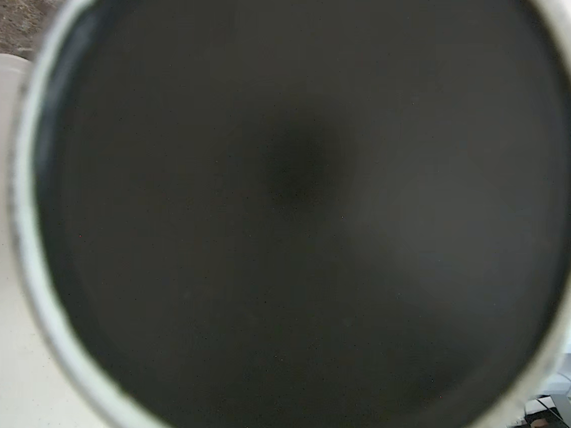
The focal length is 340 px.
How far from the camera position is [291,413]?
0.069m

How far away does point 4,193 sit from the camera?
0.302m

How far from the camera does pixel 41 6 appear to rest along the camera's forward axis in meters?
0.420

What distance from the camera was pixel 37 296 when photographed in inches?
2.86

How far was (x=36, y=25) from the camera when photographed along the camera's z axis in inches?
15.79

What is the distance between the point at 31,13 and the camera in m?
0.402

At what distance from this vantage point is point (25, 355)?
27.1cm

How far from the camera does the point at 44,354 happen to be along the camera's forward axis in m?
0.280

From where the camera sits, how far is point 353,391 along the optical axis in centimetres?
7.1
